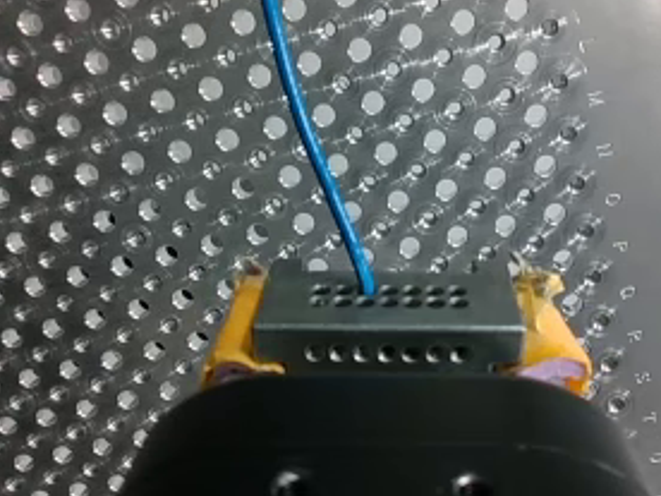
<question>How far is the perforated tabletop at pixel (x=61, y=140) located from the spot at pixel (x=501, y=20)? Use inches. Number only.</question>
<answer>7</answer>
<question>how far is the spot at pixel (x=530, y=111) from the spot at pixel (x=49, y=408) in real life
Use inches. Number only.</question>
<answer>10</answer>
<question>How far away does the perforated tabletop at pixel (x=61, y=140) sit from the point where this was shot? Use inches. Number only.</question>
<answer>12</answer>
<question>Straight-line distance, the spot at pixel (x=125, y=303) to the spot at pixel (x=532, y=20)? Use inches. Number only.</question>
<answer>8</answer>
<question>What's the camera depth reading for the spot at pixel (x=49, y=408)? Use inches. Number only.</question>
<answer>13</answer>
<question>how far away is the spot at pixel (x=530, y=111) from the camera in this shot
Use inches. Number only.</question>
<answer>11</answer>
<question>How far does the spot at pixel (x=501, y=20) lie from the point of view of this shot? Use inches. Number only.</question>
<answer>11</answer>
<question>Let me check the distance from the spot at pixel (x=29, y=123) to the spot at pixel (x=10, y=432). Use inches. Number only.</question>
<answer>6</answer>
